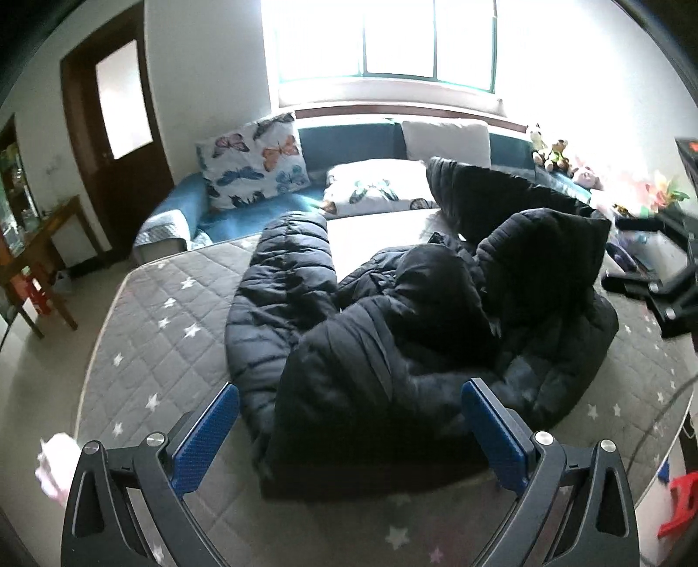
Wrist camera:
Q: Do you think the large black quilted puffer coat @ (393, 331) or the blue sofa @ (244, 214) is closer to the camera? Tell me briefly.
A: It's the large black quilted puffer coat.
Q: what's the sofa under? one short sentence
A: The sofa is under the window.
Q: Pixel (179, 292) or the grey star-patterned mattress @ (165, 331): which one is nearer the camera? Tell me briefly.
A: The grey star-patterned mattress @ (165, 331), it seems.
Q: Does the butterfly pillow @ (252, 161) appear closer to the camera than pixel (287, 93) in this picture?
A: Yes
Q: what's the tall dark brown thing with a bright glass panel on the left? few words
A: a wooden door
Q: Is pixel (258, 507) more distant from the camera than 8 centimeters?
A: Yes
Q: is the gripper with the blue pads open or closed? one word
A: open
